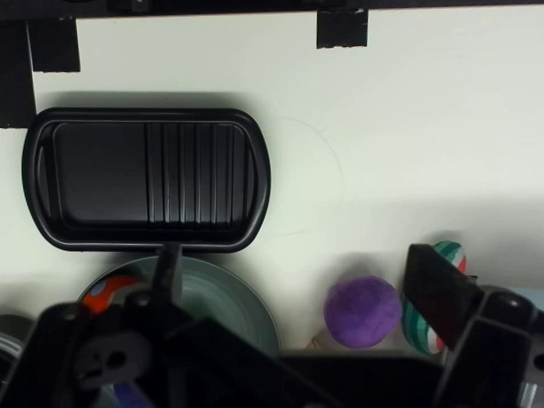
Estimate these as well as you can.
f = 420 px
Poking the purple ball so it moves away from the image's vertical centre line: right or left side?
left
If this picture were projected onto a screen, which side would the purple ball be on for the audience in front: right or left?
right
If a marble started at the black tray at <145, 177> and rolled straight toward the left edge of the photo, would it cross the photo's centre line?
no
